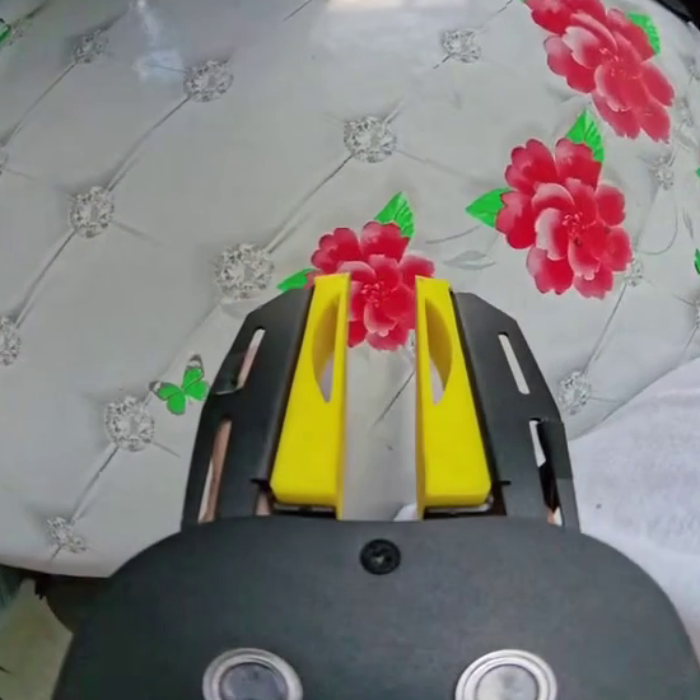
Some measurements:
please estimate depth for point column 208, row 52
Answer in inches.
7.8 in

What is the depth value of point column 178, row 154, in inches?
8.1 in

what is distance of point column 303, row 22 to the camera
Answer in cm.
20.1 cm

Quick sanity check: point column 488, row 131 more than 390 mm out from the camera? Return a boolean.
false

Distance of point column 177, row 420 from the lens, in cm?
22.2 cm

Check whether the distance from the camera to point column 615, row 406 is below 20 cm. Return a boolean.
false

